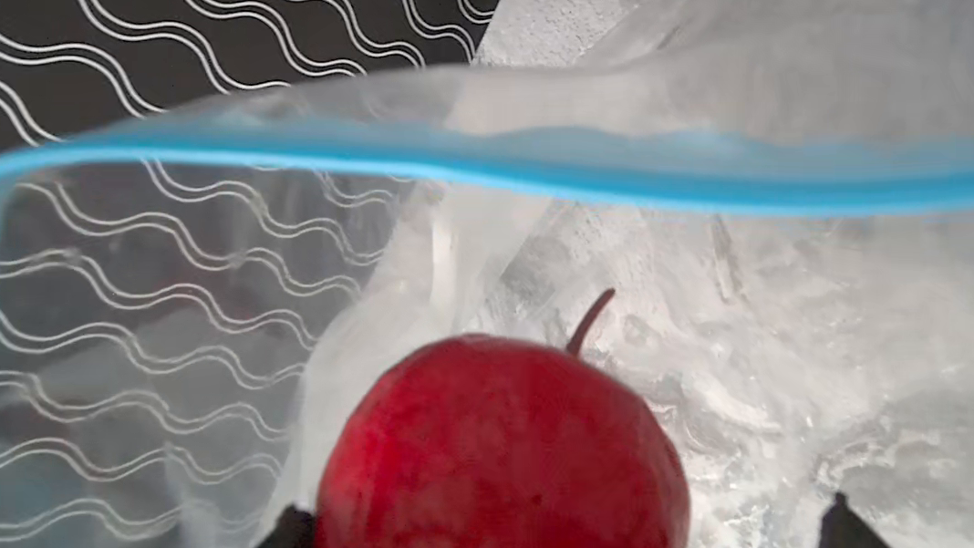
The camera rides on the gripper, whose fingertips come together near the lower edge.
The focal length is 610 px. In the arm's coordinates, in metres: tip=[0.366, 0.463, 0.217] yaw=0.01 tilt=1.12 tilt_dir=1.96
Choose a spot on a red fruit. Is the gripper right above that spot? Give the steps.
Red fruit: pixel (502, 516)
Where the gripper would land: (561, 543)
Error right in the picture ≈ 0.005 m, ignoring height (the point only appears left of the landing spot because of the viewpoint)
Error up in the picture ≈ 0.002 m
Picture right, in the arm's axes = (cos(yaw), sin(yaw)) = (cos(0.01), sin(0.01)) = (1.000, 0.010)
Picture up, in the arm's axes = (-sin(yaw), cos(yaw)) = (-0.010, 1.000)
Move = error right × picture right + error up × picture up = 0.005 × (1.000, 0.010) + 0.002 × (-0.010, 1.000) = (0.005, 0.002) m
New position = tip + move = (0.366, 0.463) + (0.005, 0.002) = (0.371, 0.465) m
Distance to move = √(0.005² + 0.002²) = 0.005 m
Lined up (within 0.02 m)? 0.005 < 0.02, so yes
